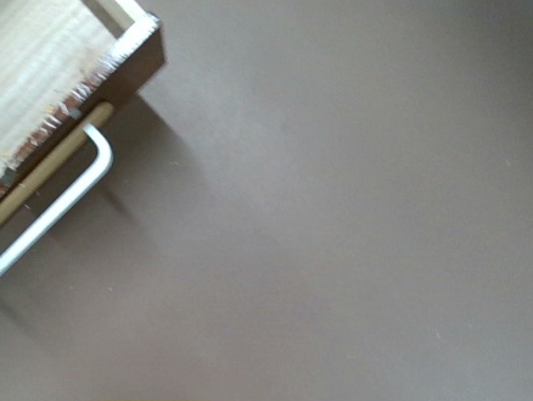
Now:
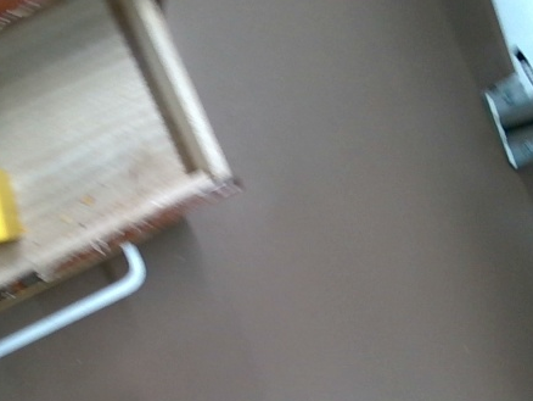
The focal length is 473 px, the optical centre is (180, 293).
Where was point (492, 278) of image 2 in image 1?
[513, 80]
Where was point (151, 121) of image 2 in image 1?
[83, 17]
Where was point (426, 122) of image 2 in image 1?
out of view
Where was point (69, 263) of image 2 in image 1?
[27, 144]
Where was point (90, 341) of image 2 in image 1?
[115, 268]
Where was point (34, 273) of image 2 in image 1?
[5, 169]
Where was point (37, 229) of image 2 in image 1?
[14, 150]
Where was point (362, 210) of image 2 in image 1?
[341, 58]
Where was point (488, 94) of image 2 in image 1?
out of view
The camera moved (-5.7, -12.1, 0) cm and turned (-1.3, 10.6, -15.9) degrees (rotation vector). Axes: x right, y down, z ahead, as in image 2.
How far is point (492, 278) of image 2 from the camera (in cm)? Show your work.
Same point in image 1: (513, 80)
Lens distortion: small
With the camera's turn undone = (513, 80) rotated by (1.3, -10.6, 15.9) degrees = (439, 170)
Parallax in y = 170 - 278 = -108 px
Pixels from centre = 170 - 293 = -123 px
Depth = (focal length × move down - pixels from centre × move ahead) / parallax = (473 × (-12.1) - (-123) × 0) / (-108) = (-5723.3 - 0) / (-108) = -5723.3 / (-108) = 53.0 cm
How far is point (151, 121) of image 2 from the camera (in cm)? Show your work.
Same point in image 1: (83, 17)
Lens distortion: small
With the camera's turn undone = (83, 17) rotated by (1.3, -10.6, 15.9) degrees = (74, -39)
Parallax in y = -39 - 121 = -160 px
Pixels from centre = -39 - 293 = -332 px
Depth = (focal length × move down - pixels from centre × move ahead) / parallax = (473 × (-12.1) - (-332) × 0) / (-160) = (-5723.3 - 0) / (-160) = -5723.3 / (-160) = 35.8 cm
